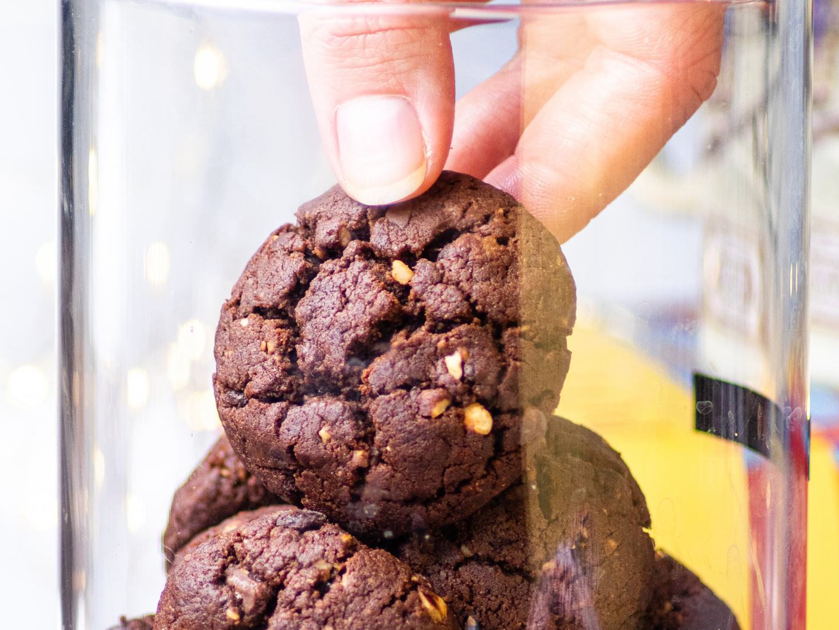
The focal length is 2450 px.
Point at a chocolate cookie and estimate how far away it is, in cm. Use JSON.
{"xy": [397, 355], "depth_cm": 35.0}
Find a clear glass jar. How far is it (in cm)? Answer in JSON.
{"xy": [445, 580], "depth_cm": 35.6}
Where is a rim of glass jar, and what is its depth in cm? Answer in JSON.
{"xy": [457, 13], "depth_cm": 34.9}
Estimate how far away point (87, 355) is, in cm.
40.2
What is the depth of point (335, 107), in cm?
36.7
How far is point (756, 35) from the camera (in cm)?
38.2
